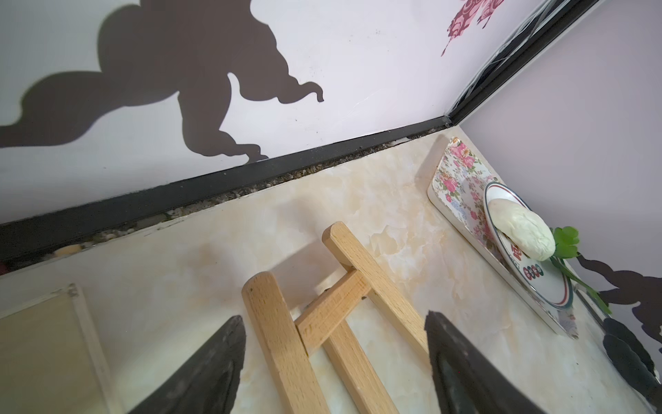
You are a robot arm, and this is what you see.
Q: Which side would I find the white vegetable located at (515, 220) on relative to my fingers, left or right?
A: right
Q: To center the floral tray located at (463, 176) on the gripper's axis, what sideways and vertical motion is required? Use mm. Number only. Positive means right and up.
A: [242, -71]
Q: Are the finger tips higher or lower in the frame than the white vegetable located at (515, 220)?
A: Lower.
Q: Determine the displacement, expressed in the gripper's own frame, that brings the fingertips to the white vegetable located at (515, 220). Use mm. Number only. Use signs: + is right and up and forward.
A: [279, -99, 239]
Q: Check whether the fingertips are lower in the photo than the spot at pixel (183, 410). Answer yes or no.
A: No.
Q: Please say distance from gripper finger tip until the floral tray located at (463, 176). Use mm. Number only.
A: 424
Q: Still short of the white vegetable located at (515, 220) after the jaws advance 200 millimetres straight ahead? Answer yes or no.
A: Yes.
